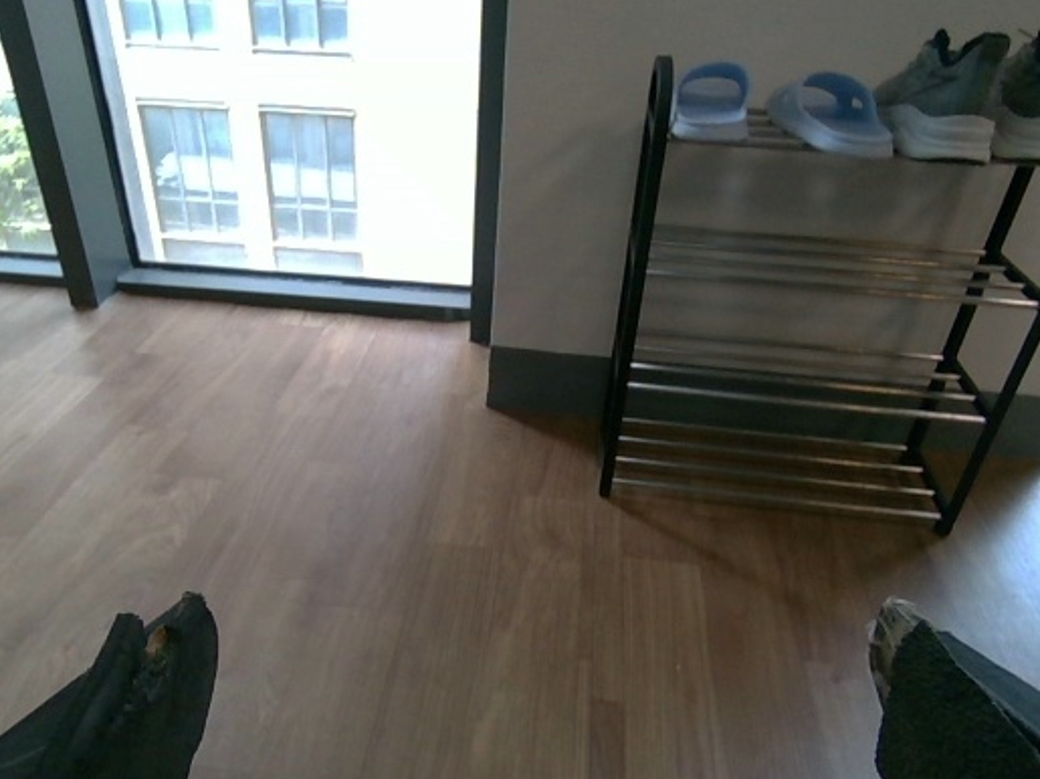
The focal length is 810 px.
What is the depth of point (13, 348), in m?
1.497
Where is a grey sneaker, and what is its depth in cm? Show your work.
Position in the image: (933, 103)
Opposite edges: (935, 157), (944, 30)
Size in pixels = sqrt((944 - 935)^2 + (157 - 30)^2) = 127 px
Actual size: about 13.5 cm
Depth = focal length * actual size / size in pixels = 810 * 13.5 / 127 = 86.1 cm
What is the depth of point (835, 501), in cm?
112.2
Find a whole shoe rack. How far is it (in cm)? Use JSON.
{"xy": [659, 440], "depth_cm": 125.0}
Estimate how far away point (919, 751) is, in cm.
8.8
